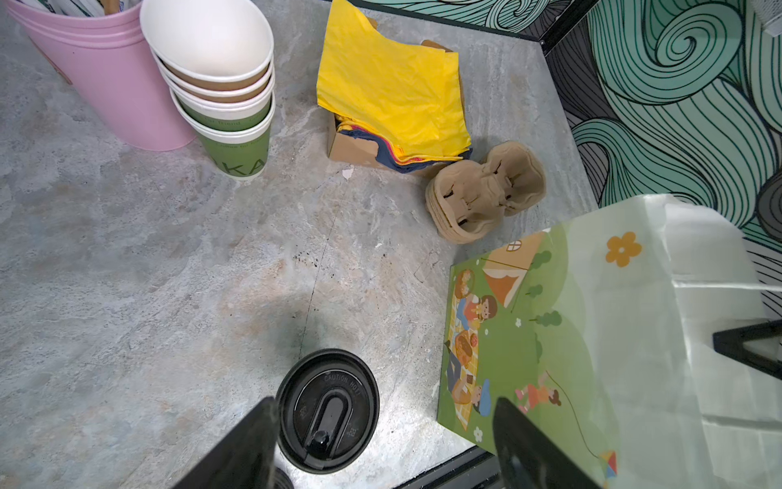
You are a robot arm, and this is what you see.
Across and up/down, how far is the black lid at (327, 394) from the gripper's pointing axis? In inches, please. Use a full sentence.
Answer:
To center the black lid at (327, 394) on the tool axis, the gripper moves 1.9 inches to the left and 4.3 inches down.
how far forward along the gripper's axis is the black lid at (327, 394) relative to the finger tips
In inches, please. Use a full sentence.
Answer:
The approach-axis offset between the TCP and the black lid at (327, 394) is 3.4 inches.
